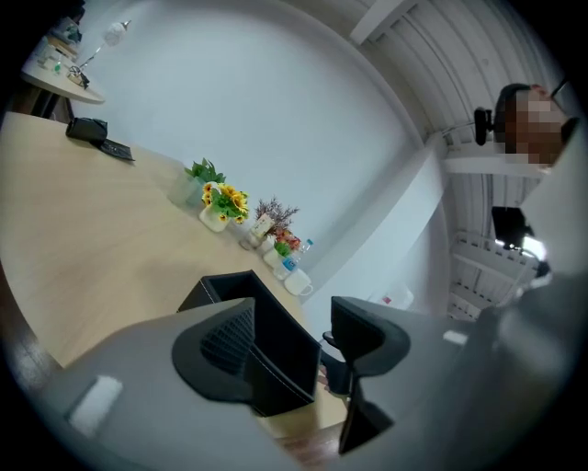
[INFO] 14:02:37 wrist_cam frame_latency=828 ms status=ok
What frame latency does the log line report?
828 ms

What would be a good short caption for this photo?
Gripper reaching toward a black container

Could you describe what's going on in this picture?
A tilted, fisheye view looks past two dark gripper fingers toward an open black container on a light wood-coloured table. Potted plants and flowers, a bottle and a white mug stand along the table's edge, with a black object farther back. A pale wall rises behind them, and a person whose face is pixelated is at the upper right.

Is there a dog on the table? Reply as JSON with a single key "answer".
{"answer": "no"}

Is point <240, 239> at a shallower depth than the flowers at <221, 201>?
no

